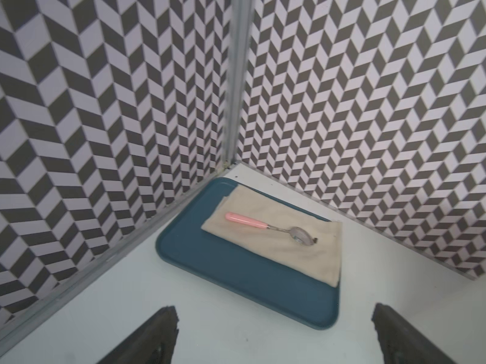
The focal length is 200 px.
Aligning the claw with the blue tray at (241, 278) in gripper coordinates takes 40 millimeters to the left and 183 millimeters down.
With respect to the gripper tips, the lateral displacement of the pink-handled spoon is 10 millimeters to the left.
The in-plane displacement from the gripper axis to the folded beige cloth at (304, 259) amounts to 73 millimeters to the right and 185 millimeters down.
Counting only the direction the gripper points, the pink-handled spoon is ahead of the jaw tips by 284 millimeters.
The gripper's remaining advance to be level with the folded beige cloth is 224 millimeters.
